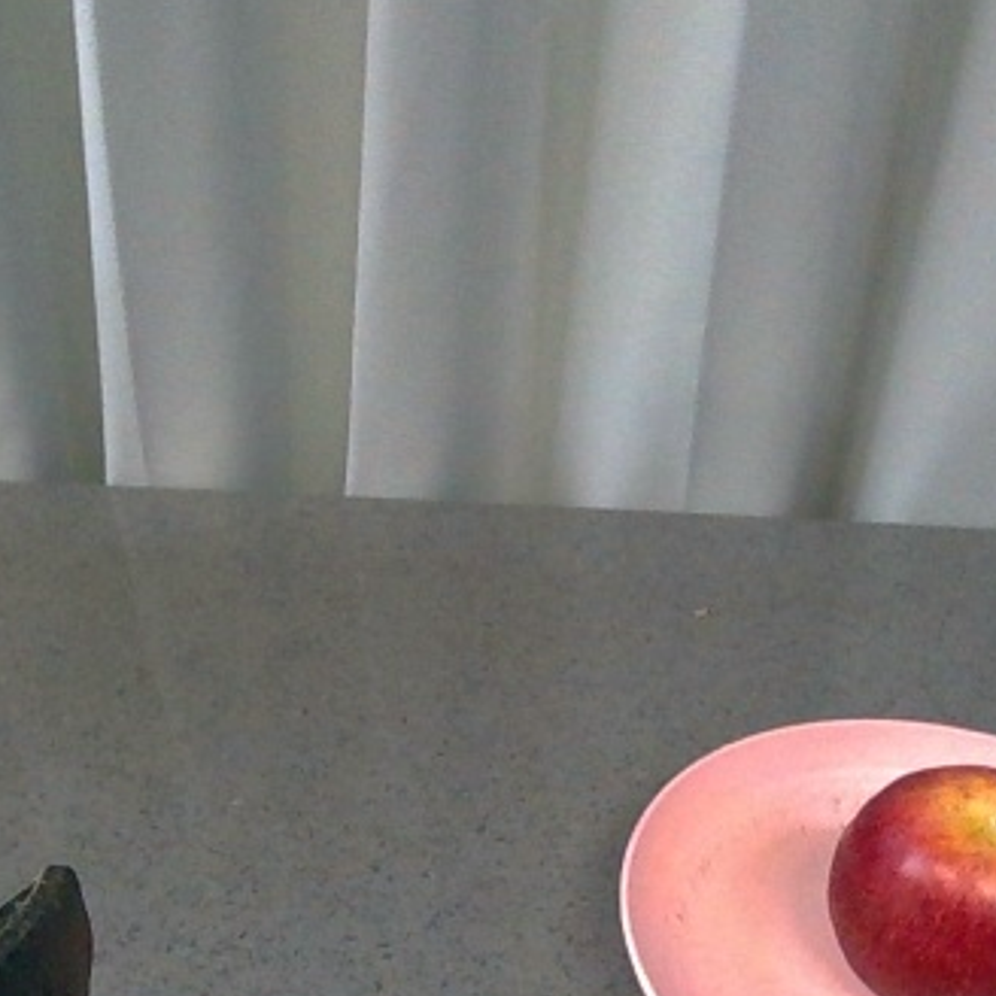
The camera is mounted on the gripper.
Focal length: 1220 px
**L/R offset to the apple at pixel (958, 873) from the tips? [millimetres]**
Right by 140 millimetres

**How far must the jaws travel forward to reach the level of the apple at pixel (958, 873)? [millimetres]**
199 millimetres

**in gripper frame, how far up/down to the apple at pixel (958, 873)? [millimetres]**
Down by 161 millimetres

